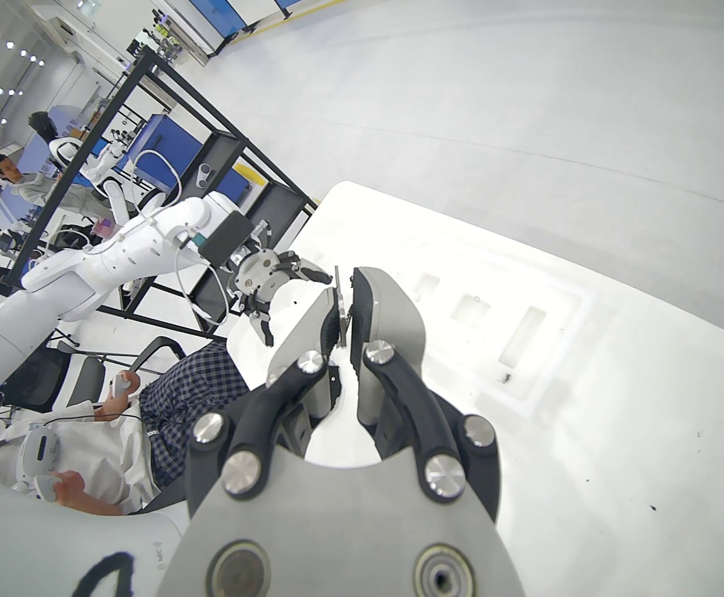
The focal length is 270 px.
- is the spot at pixel x=635, y=301 behind the spot at pixel x=542, y=69 depth-wise
Return a boolean.
= False
- how far away is the spot at pixel x=241, y=89 from the spot at pixel x=635, y=301
(in centimetres) Leave out the unit.
= 486.6
- how far apart the spot at pixel x=522, y=216 and the spot at pixel x=275, y=378
(in centimetres) Leave out the unit.
= 132.8
- Tell me the distance from the camera to the spot at pixel x=558, y=138. (in centimetres) Leave out the unit.
= 115.8
- Please tell me the depth of the spot at pixel x=241, y=89 as seen from the camera. (in centimetres) Leave out the unit.
= 370.5
- Need depth of the spot at pixel x=491, y=379 from the camera. (in centimetres) Leave out the unit.
= 39.8
- How far does the spot at pixel x=522, y=216 lie from the point of view of this shot? (in centimetres) Leave out the unit.
= 112.2
- How far does the camera sit from the spot at pixel x=275, y=378? (in centimetres) Leave out the unit.
= 8.3
